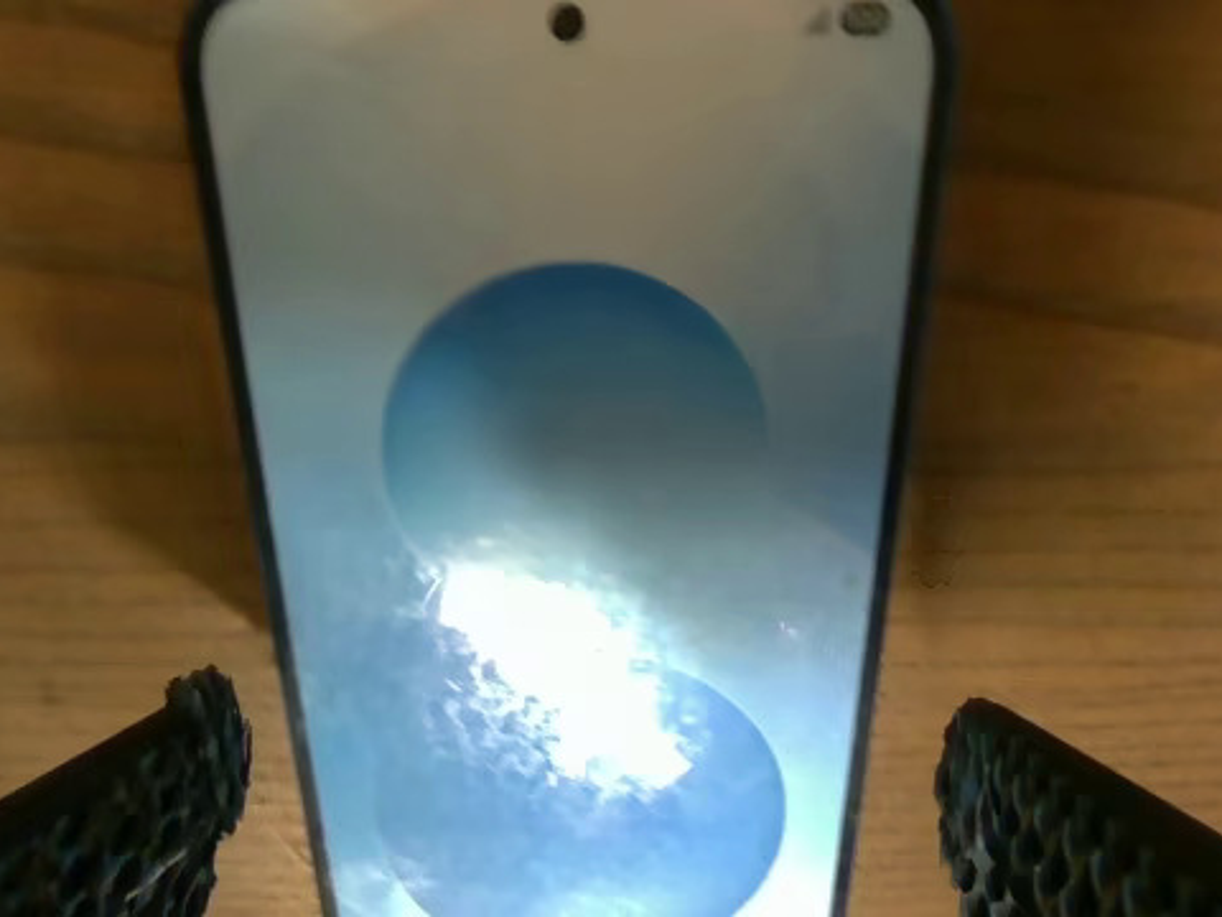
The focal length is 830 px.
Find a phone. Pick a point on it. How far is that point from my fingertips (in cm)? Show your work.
Where the fingertips would meet: pixel (582, 753), depth ≈ 9.5 cm
Phone: pixel (571, 207), depth ≈ 8.5 cm
Ahead = object depth - fingertip depth = 8.5 - 9.5 = -1.0 cm
Right of the fingertips ≈ -0.1 cm
Down from the fingertips ≈ -6.0 cm
Straight-line distance = √(ahead² + right² + down²) = √((-1.0)² + (-0.1)² + (-6.0)²) = 6.1 cm
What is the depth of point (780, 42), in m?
0.083
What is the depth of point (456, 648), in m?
0.103
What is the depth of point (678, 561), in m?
0.100
